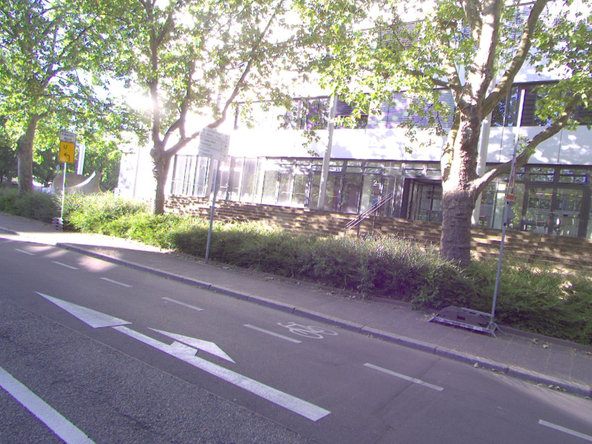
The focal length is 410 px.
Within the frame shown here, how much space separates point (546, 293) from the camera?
6.93 m

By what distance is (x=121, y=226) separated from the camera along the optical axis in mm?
14407

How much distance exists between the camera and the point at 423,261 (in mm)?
8463

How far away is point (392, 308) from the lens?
8.09m

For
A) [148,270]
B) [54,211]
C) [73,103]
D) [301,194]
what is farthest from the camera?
[301,194]

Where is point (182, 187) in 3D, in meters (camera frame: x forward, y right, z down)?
(33.11, -8.77, -2.61)

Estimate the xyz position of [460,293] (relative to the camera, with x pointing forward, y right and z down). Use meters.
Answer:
(7.65, 3.17, 1.32)

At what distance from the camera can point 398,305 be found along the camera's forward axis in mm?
8304

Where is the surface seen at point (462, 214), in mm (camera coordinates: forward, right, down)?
(8263, 3464, -147)

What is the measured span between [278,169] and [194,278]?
61.4 ft

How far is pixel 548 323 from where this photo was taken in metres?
6.82

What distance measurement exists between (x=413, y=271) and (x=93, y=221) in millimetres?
11895

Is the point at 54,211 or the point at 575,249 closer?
the point at 575,249

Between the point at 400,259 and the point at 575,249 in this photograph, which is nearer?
the point at 400,259

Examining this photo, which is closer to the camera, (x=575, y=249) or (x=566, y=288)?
(x=566, y=288)

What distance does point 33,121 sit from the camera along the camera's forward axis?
66.4 ft

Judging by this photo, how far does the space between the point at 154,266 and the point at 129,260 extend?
108 centimetres

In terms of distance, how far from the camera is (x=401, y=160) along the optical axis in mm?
22135

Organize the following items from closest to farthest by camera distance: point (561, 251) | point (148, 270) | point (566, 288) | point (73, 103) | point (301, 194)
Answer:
point (566, 288)
point (148, 270)
point (561, 251)
point (73, 103)
point (301, 194)

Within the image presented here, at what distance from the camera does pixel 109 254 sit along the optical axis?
11.5 m

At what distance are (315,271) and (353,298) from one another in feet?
4.18

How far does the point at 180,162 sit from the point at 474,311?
30.6 m

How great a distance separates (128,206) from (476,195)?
12751 millimetres
